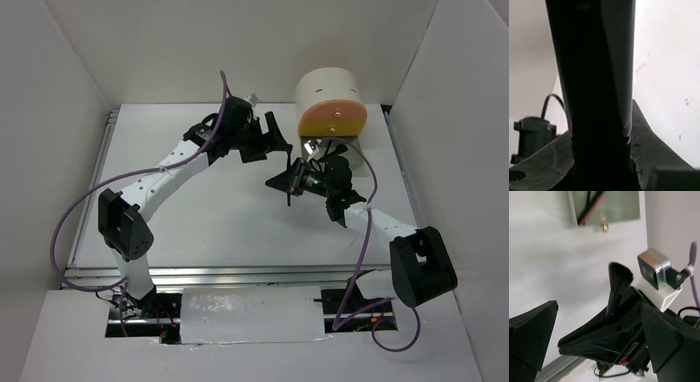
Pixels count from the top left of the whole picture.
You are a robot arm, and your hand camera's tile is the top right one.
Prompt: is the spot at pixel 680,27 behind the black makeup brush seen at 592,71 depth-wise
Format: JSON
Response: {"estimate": true}

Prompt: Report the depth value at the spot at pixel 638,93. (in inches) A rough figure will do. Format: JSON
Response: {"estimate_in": 21}

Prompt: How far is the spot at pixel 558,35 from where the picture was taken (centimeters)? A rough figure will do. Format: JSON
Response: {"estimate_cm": 7}

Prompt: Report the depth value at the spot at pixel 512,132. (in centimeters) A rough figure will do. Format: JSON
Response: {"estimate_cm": 55}

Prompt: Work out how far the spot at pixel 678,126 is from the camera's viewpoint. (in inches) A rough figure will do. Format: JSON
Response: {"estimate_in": 17}

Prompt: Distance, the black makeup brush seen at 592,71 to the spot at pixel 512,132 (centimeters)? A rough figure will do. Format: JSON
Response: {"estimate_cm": 50}

